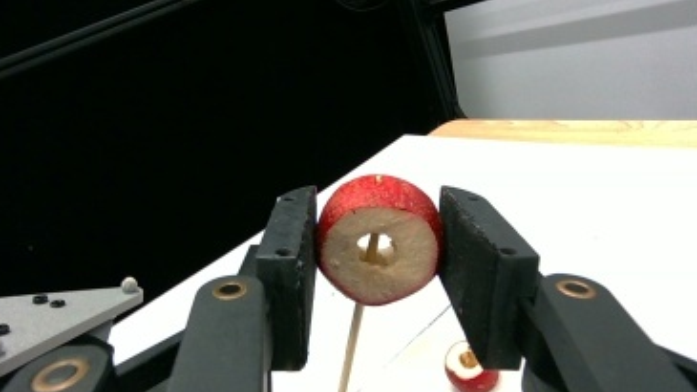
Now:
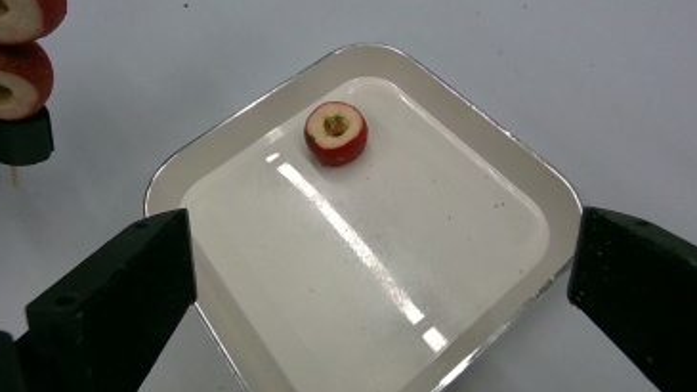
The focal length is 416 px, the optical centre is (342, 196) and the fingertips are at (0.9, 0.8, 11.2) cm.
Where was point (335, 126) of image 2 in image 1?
[468, 361]
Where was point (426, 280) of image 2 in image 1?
out of view
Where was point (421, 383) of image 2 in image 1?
out of view
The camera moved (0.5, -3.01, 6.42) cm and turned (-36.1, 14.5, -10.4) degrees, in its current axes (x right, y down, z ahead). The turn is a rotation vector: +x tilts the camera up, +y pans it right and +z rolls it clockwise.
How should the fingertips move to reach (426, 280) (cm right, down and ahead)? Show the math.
In image 1: out of view, so can't triangulate
Estimated depth ≈ 17.3 cm
Right of the camera = (x − centre x) × depth / focal length = (426 − 342) × 17.3 / 416 = 3.5 cm
Down from the camera = (y − centre y) × depth / focal length = (280 − 196) × 17.3 / 416 = 3.5 cm
Offset = (right, down, depth) − fingertips = (3.5, 3.5, 17.3) − (0.9, 0.8, 11.2) = (2.6, 2.7, 6.1) cm
Between the fingers? no
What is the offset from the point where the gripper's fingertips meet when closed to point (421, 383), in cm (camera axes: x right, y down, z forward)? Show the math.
In image 1: out of view, so can't triangulate
Estimated depth ≈ 14.9 cm
Right of the camera = (x − centre x) × depth / focal length = (421 − 342) × 14.9 / 416 = 2.8 cm
Down from the camera = (y − centre y) × depth / focal length = (383 − 196) × 14.9 / 416 = 6.7 cm
Offset = (right, down, depth) − fingertips = (2.8, 6.7, 14.9) − (0.9, 0.8, 11.2) = (1.9, 5.9, 3.7) cm
Between the fingers? no
